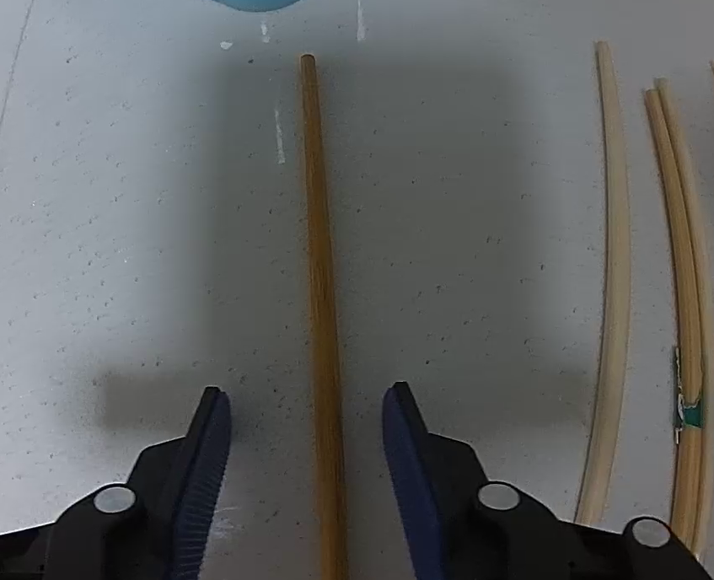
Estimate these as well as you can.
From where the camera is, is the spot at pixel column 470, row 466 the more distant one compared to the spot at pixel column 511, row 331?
No.

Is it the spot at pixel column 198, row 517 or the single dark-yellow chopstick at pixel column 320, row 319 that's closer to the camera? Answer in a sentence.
It's the spot at pixel column 198, row 517.

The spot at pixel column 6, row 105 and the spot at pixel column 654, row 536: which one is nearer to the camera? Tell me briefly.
Should be the spot at pixel column 654, row 536.

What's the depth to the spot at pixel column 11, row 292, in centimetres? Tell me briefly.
Roughly 12.8 cm.

